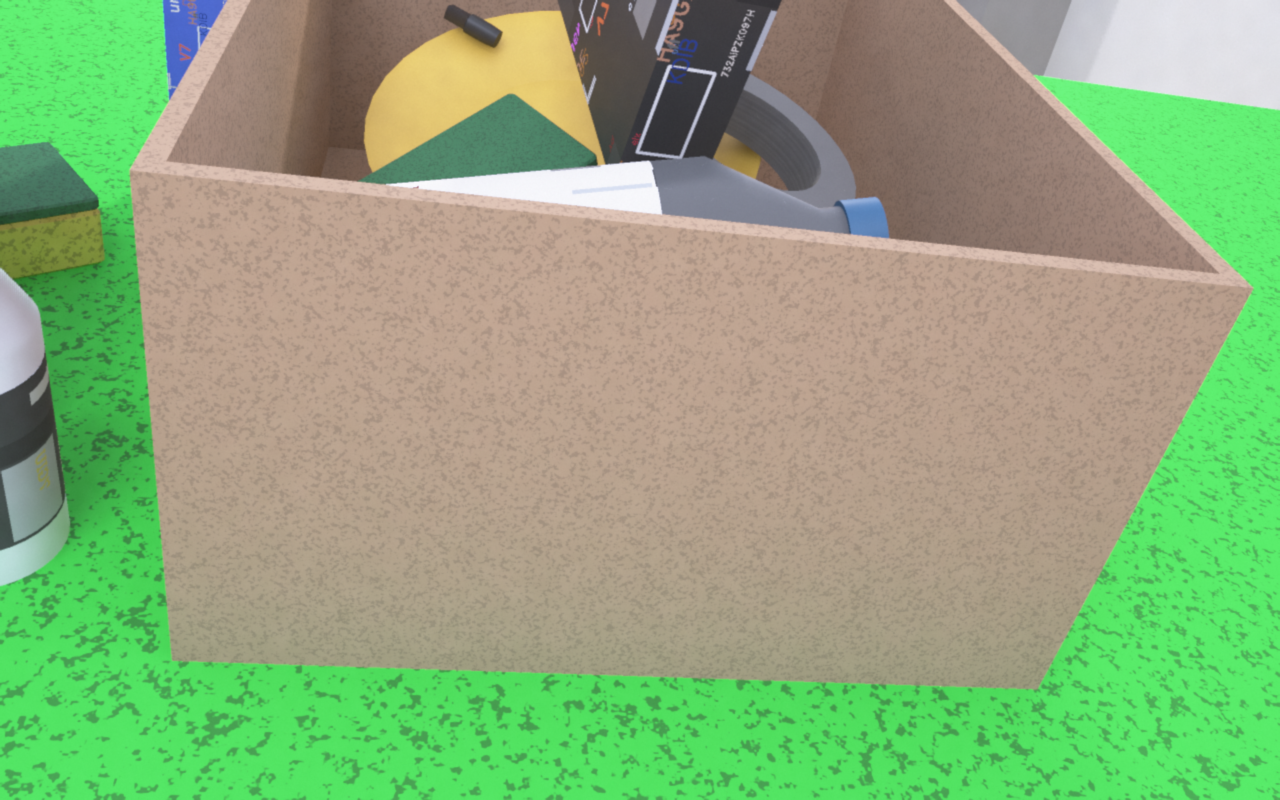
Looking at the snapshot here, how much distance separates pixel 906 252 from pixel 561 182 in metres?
0.13

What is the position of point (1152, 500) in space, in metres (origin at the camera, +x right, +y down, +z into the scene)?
(0.236, 0.046, 0.539)

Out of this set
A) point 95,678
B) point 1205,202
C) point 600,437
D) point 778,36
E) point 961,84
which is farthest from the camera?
point 1205,202

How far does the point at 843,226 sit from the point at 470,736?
0.21 meters

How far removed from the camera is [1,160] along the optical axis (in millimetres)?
545

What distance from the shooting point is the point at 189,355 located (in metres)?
0.31

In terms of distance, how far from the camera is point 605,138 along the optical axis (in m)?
0.45

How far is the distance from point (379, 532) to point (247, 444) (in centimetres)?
4.8

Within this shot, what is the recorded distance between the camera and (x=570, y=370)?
32.3 cm

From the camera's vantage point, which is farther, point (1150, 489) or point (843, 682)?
point (1150, 489)

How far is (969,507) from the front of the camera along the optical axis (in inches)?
14.55

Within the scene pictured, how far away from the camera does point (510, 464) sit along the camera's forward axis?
1.116 ft

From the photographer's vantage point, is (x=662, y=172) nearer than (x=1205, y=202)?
Yes

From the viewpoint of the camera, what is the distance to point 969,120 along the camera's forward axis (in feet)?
1.65

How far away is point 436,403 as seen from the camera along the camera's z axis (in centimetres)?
32.5

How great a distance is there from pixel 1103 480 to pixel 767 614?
11.5 centimetres

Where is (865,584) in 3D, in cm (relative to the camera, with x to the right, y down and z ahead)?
(7.4, 6.1, 38.5)

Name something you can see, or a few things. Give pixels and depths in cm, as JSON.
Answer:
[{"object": "plug", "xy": [474, 26], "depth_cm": 60.1}]
